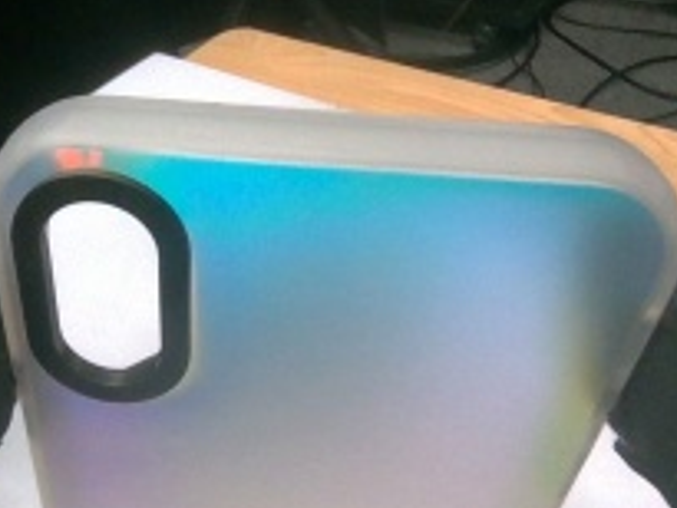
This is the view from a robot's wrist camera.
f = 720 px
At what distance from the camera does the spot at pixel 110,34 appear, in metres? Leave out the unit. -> 1.332
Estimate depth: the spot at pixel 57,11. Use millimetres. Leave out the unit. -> 1185
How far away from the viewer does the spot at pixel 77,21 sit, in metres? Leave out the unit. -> 1.236
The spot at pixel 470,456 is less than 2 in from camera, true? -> nope
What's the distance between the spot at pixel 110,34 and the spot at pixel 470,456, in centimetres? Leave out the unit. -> 140.2
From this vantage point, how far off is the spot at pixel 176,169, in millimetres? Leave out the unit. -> 64
